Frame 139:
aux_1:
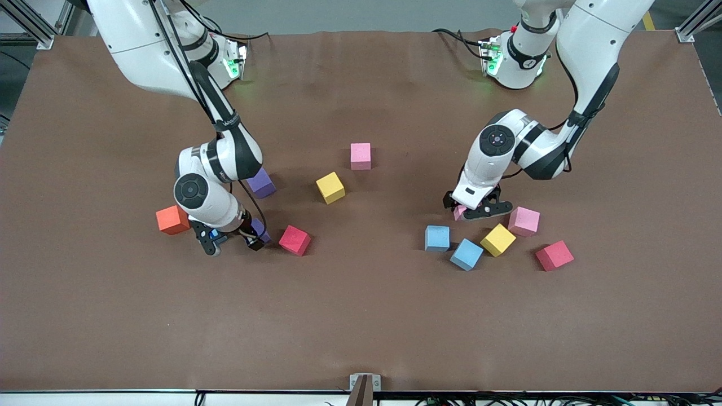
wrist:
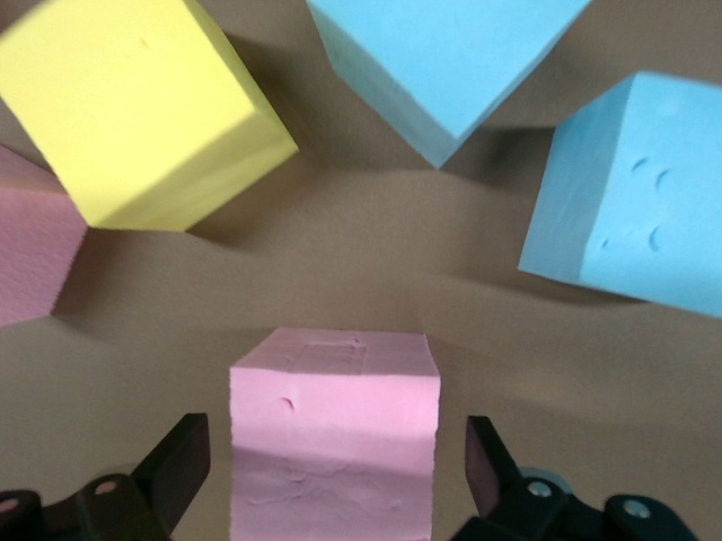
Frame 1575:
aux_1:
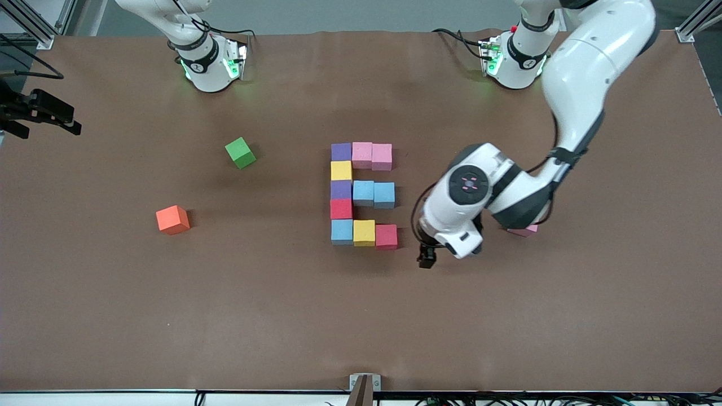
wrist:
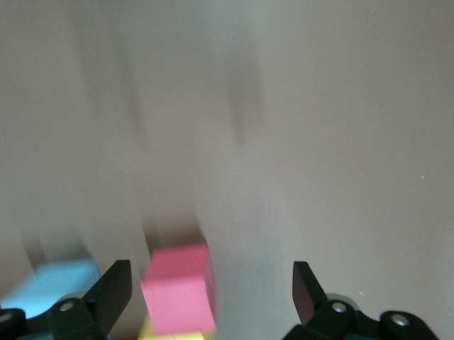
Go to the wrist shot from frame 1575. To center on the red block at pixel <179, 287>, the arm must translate left.
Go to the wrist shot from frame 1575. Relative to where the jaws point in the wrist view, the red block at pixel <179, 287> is 4.3cm down.
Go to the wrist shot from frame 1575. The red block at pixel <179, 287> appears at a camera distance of 23.8cm.
